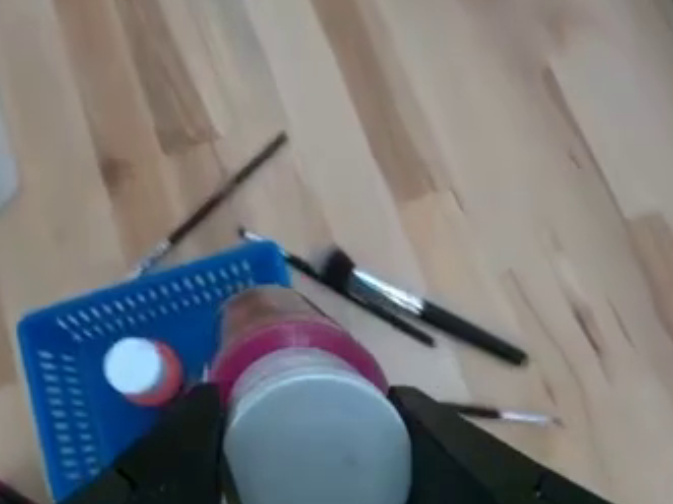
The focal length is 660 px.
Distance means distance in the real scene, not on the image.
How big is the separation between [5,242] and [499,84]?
34.7cm

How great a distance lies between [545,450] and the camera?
0.400 metres

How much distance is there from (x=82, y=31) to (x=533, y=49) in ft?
1.029

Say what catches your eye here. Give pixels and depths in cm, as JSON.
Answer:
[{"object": "white cap", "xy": [133, 366], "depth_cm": 29.9}]

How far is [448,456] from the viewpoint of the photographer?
7.9cm

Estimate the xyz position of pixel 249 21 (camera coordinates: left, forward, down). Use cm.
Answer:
(6.3, 47.3, -16.2)

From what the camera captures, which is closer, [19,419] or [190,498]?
[190,498]

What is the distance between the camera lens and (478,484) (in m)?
0.072

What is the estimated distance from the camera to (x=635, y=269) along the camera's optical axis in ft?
1.425

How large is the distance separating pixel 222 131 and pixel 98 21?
12.8 centimetres

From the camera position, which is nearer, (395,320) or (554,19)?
(395,320)

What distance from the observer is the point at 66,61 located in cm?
45.8

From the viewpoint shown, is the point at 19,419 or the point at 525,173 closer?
the point at 19,419

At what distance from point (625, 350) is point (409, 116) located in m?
0.198

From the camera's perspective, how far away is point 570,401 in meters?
0.409

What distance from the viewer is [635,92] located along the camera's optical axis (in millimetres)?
469

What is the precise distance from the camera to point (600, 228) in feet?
1.447

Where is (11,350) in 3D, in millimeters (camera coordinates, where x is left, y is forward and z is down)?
(209, 397, 63)
